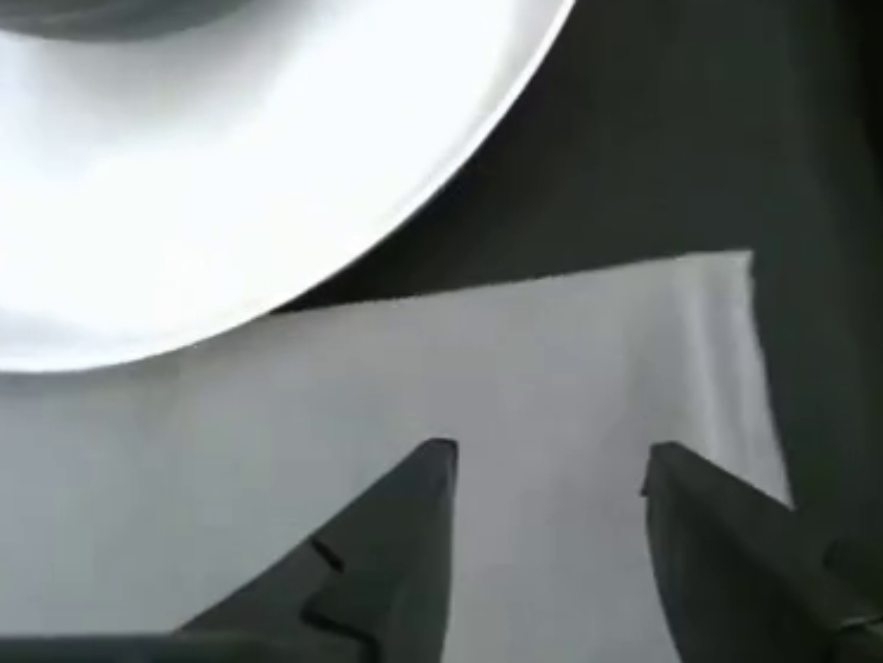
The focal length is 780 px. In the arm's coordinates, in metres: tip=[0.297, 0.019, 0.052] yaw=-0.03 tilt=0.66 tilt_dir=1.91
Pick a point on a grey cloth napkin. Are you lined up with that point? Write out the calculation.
Grey cloth napkin: pixel (5, 505)
Spot straight below the gripper: (619, 504)
Gap right in the picture ≈ -0.159 m
Gap up in the picture ≈ 0.001 m
Picture right, in the arm's axes = (cos(yaw), sin(yaw)) = (cos(-0.03), sin(-0.03)) = (1.000, -0.030)
Picture up, in the arm's axes = (-sin(yaw), cos(yaw)) = (0.030, 1.000)
Move = gap right · picture right + gap up · picture up = -0.159 · (1.000, -0.030) + 0.001 · (0.030, 1.000) = (-0.159, 0.006) m
New position = tip + move = (0.297, 0.019) + (-0.159, 0.006) = (0.138, 0.025) m
Distance to move = √((-0.159)² + 0.006²) = 0.159 m
Lined up (within 0.02 m)? 0.159 ≥ 0.02, so no
